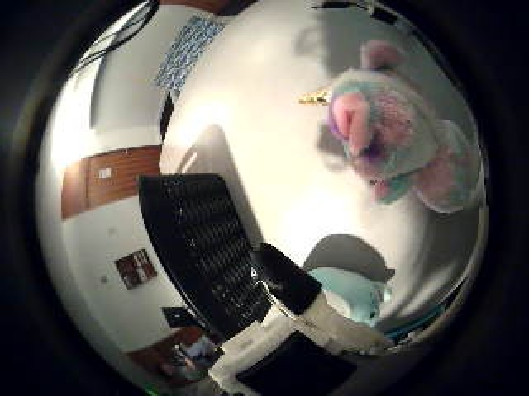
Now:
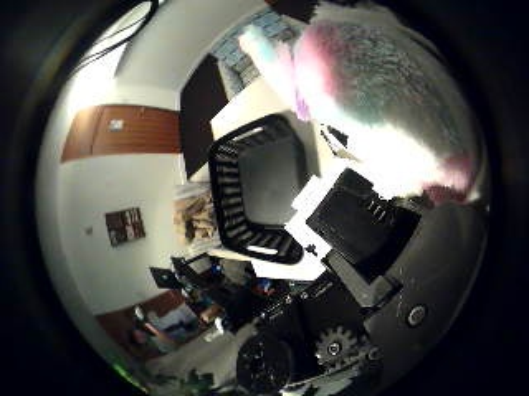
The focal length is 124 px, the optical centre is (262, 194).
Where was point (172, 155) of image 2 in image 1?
hidden
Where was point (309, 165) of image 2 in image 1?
[244, 216]
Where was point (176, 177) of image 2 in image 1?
hidden
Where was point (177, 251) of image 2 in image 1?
hidden
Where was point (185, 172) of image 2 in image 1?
hidden
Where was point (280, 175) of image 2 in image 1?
hidden
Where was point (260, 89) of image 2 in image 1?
[178, 116]
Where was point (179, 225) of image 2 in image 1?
hidden
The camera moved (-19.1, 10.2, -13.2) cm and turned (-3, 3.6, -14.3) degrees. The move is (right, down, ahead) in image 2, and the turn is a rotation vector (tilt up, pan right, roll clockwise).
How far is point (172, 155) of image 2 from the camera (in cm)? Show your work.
Same point in image 1: hidden, so can't triangulate
Depth: about 223.3 cm
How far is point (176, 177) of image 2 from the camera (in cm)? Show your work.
Same point in image 1: hidden, so can't triangulate
Depth: about 224.1 cm
